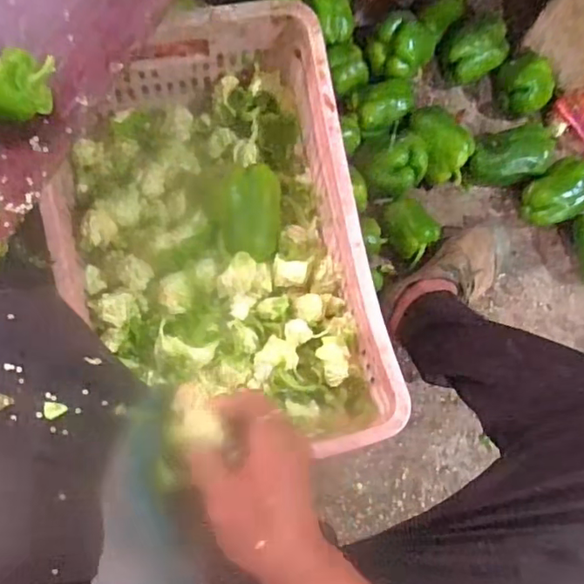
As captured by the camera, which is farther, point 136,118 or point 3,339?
point 136,118

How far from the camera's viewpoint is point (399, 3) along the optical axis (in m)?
1.12

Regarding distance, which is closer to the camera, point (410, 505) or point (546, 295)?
point (410, 505)

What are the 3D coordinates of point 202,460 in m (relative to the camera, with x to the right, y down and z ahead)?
(-0.067, 0.127, 0.390)

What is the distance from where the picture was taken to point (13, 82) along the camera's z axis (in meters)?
0.55

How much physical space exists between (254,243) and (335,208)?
10.5cm

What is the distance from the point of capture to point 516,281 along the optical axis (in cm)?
98.3

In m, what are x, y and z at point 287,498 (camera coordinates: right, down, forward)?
(-0.004, 0.147, 0.367)

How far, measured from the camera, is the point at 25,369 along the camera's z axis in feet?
1.56

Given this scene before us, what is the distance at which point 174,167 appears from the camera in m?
0.75

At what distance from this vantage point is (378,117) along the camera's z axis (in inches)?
38.02

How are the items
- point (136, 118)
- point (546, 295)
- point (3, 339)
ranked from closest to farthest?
point (3, 339) < point (136, 118) < point (546, 295)

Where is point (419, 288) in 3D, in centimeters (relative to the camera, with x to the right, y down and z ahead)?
(19.2, 1.0, 86.7)

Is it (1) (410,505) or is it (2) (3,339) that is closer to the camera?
(2) (3,339)

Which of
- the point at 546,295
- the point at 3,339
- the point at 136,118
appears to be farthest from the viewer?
the point at 546,295

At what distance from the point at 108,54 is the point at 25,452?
1.271 ft

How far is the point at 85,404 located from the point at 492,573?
39.3 centimetres

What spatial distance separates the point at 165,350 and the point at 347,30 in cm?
64.6

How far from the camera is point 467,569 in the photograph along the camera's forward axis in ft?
1.52

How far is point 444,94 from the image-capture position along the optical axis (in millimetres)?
1068

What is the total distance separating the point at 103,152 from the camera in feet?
2.63

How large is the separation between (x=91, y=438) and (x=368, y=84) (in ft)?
2.47

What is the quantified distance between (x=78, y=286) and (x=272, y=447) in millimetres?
357
